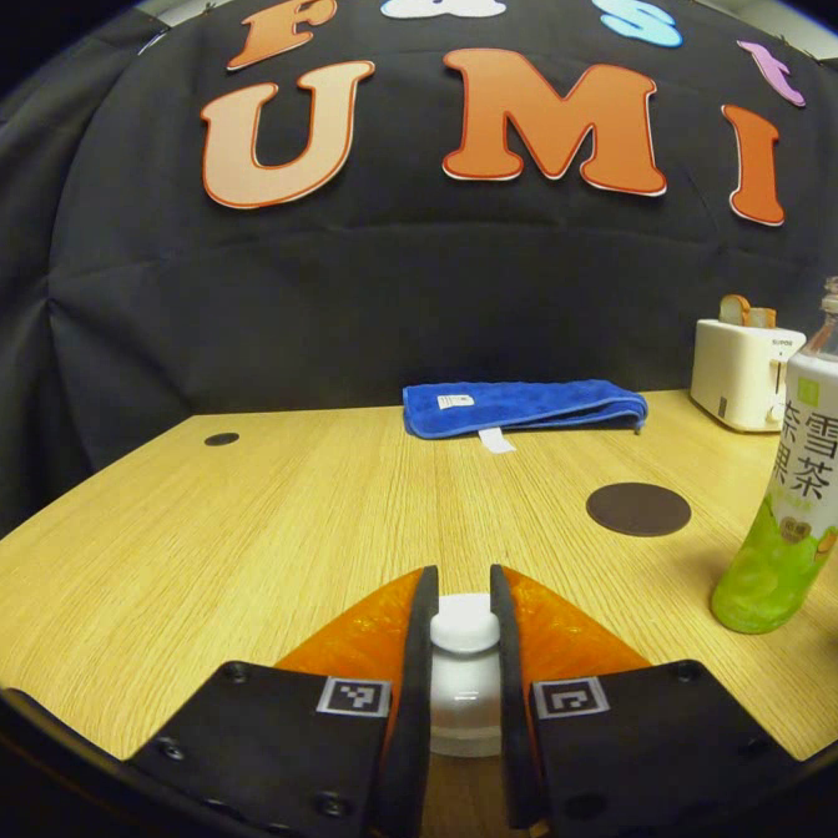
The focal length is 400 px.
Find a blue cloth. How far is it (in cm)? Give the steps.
Position in the image: (450, 410)
Edges: (404, 412), (644, 400)
Size in the image = sqrt((644 - 404)^2 + (412 - 400)^2) = 240 px
Physical size ≈ 36.2 cm
Depth = focal length * physical size / size in the image = 400 * 36.2 / 240 = 60.3 cm
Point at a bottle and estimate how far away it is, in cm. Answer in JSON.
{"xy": [777, 550], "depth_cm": 14.7}
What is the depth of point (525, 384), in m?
0.646
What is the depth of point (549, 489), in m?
0.402
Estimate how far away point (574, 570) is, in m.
0.267
